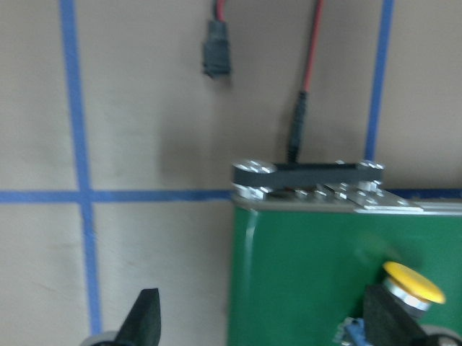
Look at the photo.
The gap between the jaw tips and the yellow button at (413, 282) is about 131 mm.
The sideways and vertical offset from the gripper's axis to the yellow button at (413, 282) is 110 mm right and 24 mm down.
